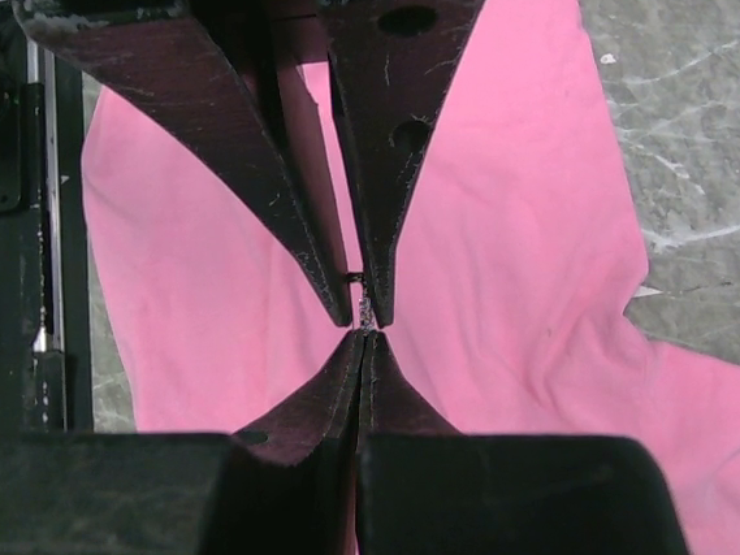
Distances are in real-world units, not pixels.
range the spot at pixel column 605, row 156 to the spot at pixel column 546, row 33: 10.8 centimeters
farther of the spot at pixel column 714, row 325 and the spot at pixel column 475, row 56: the spot at pixel column 475, row 56
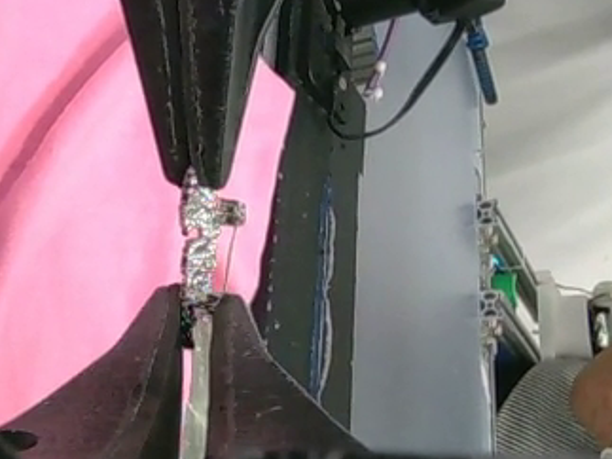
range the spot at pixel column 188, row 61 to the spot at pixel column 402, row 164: 57.4 centimeters
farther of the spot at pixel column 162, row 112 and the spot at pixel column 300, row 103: the spot at pixel column 300, row 103
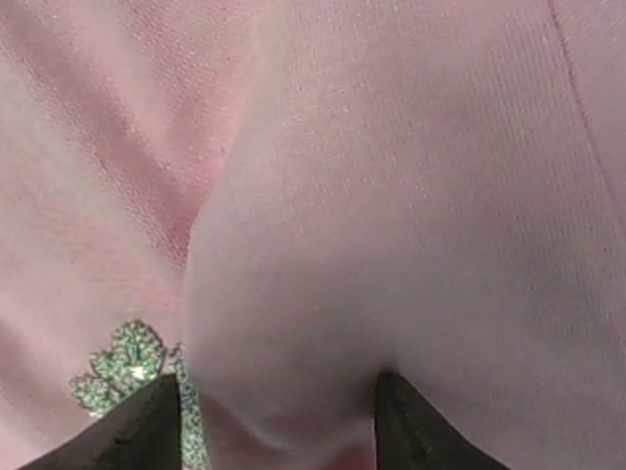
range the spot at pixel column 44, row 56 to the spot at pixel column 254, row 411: 7.0 centimeters
